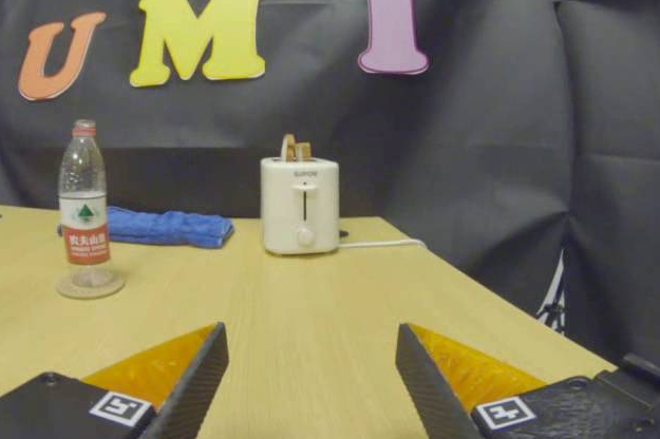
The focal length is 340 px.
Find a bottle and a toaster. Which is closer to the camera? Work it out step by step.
Bottle: at (83, 215), depth ≈ 32.8 cm
Toaster: at (300, 205), depth ≈ 52.2 cm
Depths: 32.8 < 52.2
Closer: bottle
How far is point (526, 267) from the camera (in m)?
0.68
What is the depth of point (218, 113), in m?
0.72
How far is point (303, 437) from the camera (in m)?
0.15
